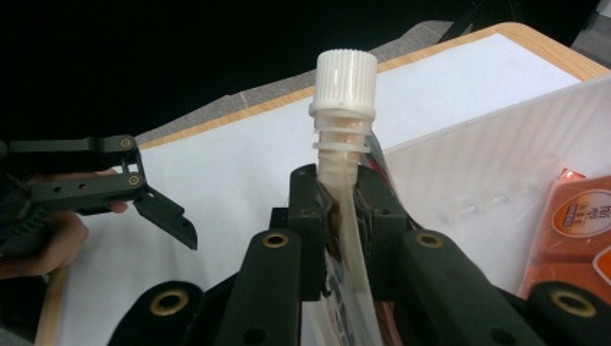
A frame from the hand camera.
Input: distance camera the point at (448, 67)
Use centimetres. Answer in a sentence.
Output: Along the camera's viewing axis, the point at (448, 67) is 34.5 centimetres out.
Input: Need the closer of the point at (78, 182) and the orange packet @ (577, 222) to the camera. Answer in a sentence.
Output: Of the point at (78, 182) and the orange packet @ (577, 222), the shallower in depth is the point at (78, 182).
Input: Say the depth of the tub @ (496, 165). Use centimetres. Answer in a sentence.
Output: Looking through the camera, the tub @ (496, 165) is about 20.8 centimetres away.
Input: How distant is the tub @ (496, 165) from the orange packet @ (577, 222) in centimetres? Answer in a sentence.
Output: The 3D distance between the orange packet @ (577, 222) and the tub @ (496, 165) comes to 5.3 centimetres.
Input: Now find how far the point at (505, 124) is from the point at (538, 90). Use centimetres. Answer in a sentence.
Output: Taking depth into account, the point at (538, 90) and the point at (505, 124) are 17.5 centimetres apart.
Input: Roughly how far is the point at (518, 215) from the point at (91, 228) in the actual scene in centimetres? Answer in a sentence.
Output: A straight line from the point at (518, 215) to the point at (91, 228) would be 35.0 centimetres long.
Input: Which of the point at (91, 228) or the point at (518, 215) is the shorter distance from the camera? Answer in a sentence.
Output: The nearer to the camera, of the point at (91, 228) and the point at (518, 215), is the point at (518, 215).
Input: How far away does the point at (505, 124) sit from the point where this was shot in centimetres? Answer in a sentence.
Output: From where the picture was taken, the point at (505, 124) is about 17.9 centimetres away.
